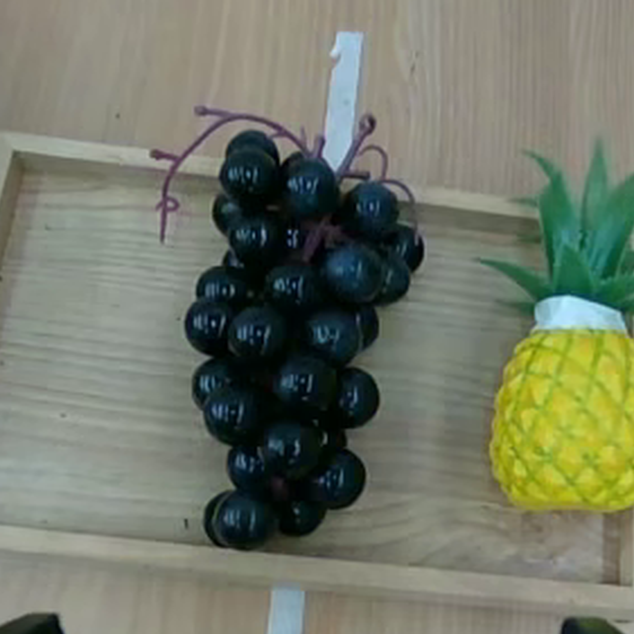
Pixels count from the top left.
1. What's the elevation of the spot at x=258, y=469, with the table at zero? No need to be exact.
approximately 4 cm
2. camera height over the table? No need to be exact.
approximately 32 cm
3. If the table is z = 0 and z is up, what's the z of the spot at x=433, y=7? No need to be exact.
approximately 0 cm
